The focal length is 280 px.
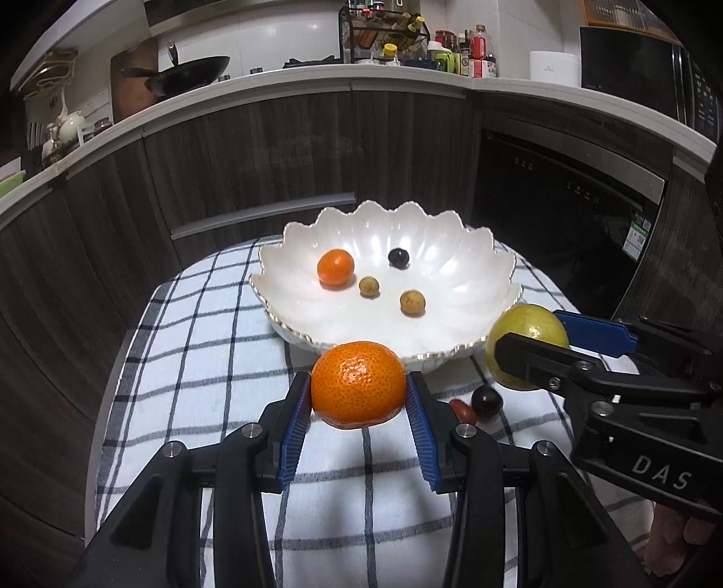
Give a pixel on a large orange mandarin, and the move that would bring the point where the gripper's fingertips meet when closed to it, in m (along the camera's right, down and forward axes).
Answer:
(359, 390), offset (0.001, -0.003, -0.027)

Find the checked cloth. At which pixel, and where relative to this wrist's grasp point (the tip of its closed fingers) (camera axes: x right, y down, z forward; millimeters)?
(194, 353), offset (-179, 15, 136)

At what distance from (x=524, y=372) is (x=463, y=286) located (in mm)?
228

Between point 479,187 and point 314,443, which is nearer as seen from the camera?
point 314,443

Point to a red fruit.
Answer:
(461, 410)

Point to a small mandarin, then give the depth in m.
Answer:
(335, 267), 0.318 m

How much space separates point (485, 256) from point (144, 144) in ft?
2.76

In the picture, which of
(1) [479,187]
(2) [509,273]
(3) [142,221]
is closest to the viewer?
(2) [509,273]

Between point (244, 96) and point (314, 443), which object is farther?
point (244, 96)

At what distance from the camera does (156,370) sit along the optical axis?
0.24 metres

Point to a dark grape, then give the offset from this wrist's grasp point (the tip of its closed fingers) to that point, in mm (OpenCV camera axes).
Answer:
(398, 258), offset (53, -100, 222)

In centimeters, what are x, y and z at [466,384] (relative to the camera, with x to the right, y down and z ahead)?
(9.9, 7.0, 23.4)

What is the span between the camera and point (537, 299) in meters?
0.31

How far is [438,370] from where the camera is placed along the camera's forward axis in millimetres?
249

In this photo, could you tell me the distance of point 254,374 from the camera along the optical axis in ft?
0.82

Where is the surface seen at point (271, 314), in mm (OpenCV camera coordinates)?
(-67, 5, 208)

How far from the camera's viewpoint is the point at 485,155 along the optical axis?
685mm

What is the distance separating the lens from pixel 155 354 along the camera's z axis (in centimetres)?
26.0

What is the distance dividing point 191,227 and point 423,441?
847mm

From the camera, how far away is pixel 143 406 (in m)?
0.21

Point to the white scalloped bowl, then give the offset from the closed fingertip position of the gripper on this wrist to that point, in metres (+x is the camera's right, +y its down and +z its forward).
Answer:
(488, 276), offset (0.150, -0.072, 0.162)

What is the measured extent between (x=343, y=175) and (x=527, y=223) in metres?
0.53

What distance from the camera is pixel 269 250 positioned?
306mm
